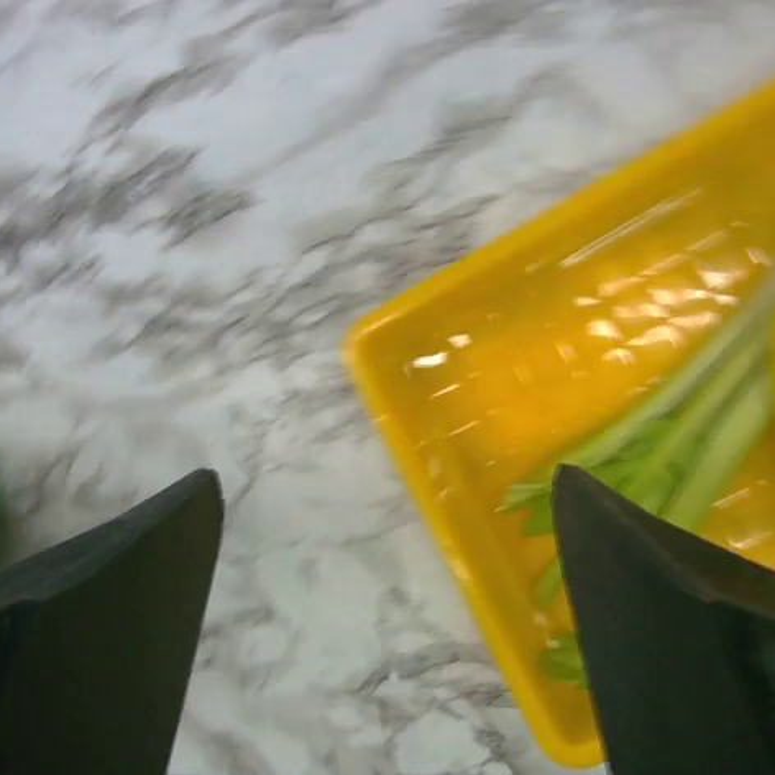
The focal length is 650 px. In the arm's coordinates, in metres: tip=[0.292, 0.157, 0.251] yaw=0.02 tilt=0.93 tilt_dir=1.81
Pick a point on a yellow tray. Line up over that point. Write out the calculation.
Yellow tray: at (573, 380)
Going straight down, the gripper lands at: (508, 441)
Offset right in the picture ≈ 0.037 m
Offset up in the picture ≈ 0.035 m
Picture right, in the arm's axes = (cos(yaw), sin(yaw)) = (cos(0.02), sin(0.02)) = (1.000, 0.020)
Picture up, in the arm's axes = (-sin(yaw), cos(yaw)) = (-0.020, 1.000)
Move = offset right * picture right + offset up * picture up = 0.037 * (1.000, 0.020) + 0.035 * (-0.020, 1.000) = (0.036, 0.036) m
Goal = tip + move = (0.292, 0.157) + (0.036, 0.036) = (0.328, 0.193) m
Length of the move = sqrt(0.036^2 + 0.036^2) = 0.051 m
Lined up before the move (within 0.02 m)? 0.051 >= 0.02, so no
